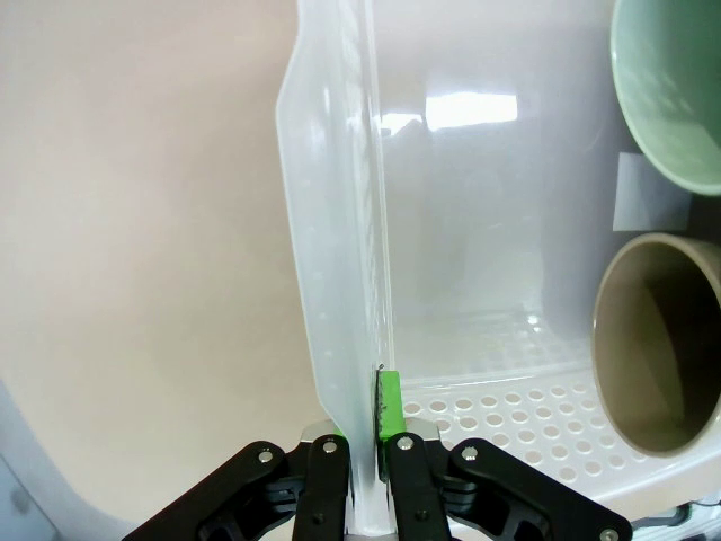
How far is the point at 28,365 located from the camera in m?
0.263

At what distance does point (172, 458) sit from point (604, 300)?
0.310m

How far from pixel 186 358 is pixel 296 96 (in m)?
0.199

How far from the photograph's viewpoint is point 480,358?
0.213 m

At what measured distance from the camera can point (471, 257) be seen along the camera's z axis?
19.1 centimetres

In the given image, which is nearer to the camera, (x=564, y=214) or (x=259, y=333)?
(x=564, y=214)

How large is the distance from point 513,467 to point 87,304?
0.258 metres

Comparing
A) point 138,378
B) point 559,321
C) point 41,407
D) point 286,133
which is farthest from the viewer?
point 41,407

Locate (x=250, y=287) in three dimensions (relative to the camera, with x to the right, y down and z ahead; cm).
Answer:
(-5.7, 0.6, 20.6)

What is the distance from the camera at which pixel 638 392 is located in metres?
0.160

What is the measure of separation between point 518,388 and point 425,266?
8.9 cm

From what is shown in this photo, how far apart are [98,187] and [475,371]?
236 millimetres

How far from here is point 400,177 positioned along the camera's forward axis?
0.584 ft

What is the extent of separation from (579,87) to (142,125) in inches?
8.43

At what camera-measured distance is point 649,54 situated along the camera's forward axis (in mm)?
130

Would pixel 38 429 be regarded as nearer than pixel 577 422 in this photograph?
No

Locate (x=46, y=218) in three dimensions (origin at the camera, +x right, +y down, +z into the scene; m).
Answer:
(-0.201, -0.037, 0.205)

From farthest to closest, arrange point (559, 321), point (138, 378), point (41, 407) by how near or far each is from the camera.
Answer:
point (41, 407) → point (138, 378) → point (559, 321)

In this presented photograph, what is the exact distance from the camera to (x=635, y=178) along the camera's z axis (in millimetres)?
170

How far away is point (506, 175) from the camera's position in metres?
0.175

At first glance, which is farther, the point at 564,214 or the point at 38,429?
the point at 38,429

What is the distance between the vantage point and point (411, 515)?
0.255 ft

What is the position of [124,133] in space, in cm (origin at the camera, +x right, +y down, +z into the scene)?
(-12.3, -7.5, 18.0)
